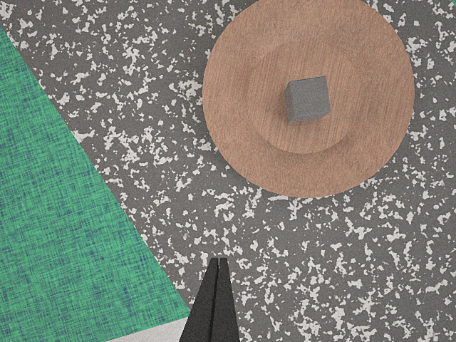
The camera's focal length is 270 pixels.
<question>What lateral offset do the fingertips have to make up to be aligned with the plate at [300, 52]? (in cm) No need to be exact.</question>
<answer>7 centimetres right, roughly.</answer>
<question>How far does the arm still need to advance before the fingertips are even with the block? (in cm) No need to be exact.</question>
<answer>It's 10 centimetres.</answer>
<question>Need the left-right offset of the block wrt the fingertips. (in cm) No need to be exact.</question>
<answer>Just about 7 centimetres right.</answer>
<question>How far am I from the point at [112, 206], measured at the fingertips? (in cm) No need to be exact.</question>
<answer>The fingertips are 17 centimetres from the point at [112, 206].</answer>
<question>How should the jaws travel relative to themselves to get to the point at [436, 297]? (in cm) No need to be exact.</question>
<answer>To get to the point at [436, 297]: 20 centimetres right, 9 centimetres down and 9 centimetres forward.</answer>
<question>Camera frame question: should the TCP go up or down to point at the block?</question>
<answer>Should be up.</answer>
